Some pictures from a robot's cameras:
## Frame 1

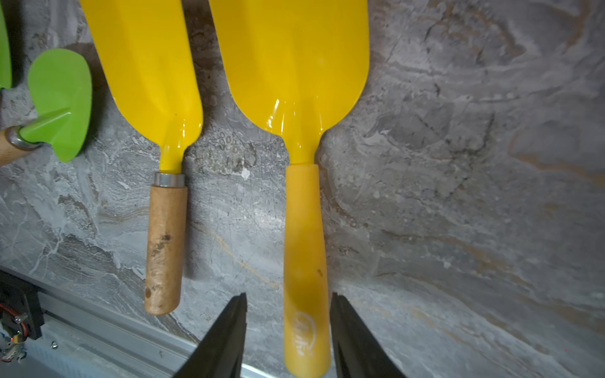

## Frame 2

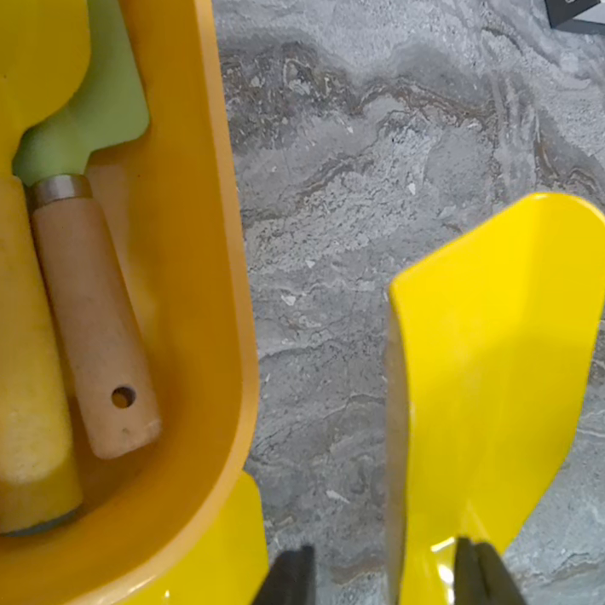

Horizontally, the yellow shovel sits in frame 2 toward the right.
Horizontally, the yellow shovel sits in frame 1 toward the left.
